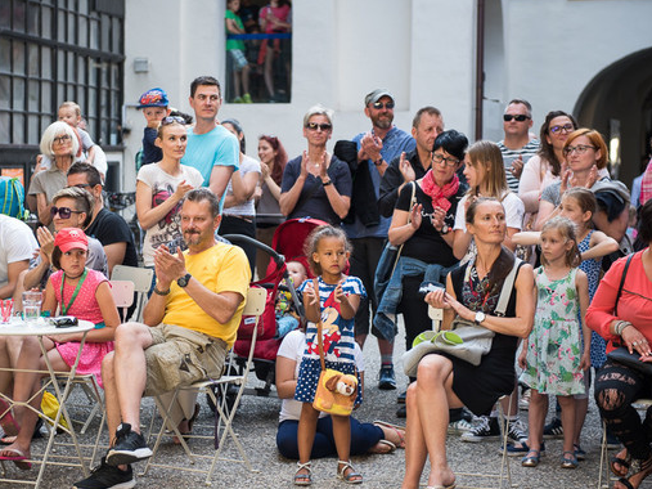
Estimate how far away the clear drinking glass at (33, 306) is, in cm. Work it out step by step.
Edge pixels: (32, 290), (32, 319)
Physical size ≈ 13.8 cm
Size in pixels = 319 - 290 = 29 px
Focal length ≈ 1160 px
Depth = focal length · physical size / size in pixels = 1160 · 13.8 / 29 = 552.0 cm
